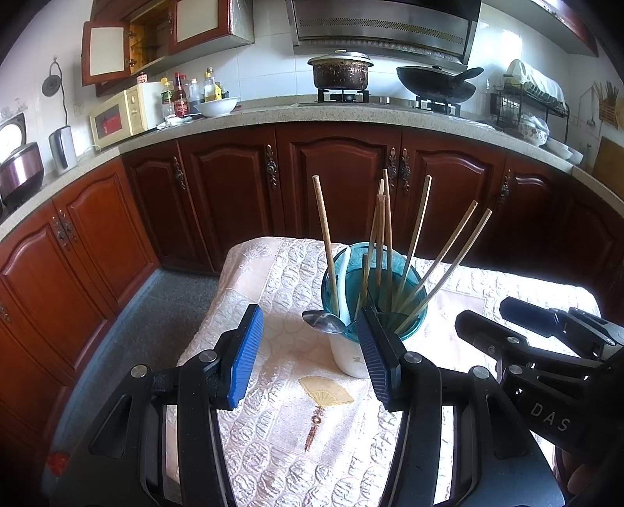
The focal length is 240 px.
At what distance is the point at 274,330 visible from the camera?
0.354 m

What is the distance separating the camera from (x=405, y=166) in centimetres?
69.3

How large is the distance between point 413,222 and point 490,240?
1.182ft

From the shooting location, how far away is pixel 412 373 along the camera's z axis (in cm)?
6.8

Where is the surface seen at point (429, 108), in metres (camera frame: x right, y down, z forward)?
(0.510, -0.620, 0.783)

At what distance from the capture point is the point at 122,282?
0.945m

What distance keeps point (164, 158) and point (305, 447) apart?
1.044 meters

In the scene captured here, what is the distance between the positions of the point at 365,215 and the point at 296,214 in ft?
0.834

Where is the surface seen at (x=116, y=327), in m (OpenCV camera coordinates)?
(-0.983, 0.369, 0.895)

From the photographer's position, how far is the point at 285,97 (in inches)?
42.18

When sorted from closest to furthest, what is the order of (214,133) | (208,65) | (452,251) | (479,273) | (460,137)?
(479,273)
(460,137)
(214,133)
(452,251)
(208,65)

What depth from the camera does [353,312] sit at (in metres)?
0.296

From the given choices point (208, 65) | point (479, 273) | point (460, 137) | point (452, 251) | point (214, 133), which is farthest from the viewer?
point (208, 65)

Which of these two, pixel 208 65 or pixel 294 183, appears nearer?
pixel 294 183

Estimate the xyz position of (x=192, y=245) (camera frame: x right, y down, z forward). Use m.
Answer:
(-0.567, -0.046, 1.077)

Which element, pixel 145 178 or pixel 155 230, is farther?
pixel 155 230

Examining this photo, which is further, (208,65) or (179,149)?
(208,65)

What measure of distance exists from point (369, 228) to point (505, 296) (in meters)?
0.580

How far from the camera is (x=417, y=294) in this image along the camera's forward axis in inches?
10.26

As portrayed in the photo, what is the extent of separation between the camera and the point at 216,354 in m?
0.081

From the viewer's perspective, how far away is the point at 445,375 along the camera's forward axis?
0.218 feet

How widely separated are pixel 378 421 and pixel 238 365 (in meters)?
0.257

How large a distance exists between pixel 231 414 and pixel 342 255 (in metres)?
0.249
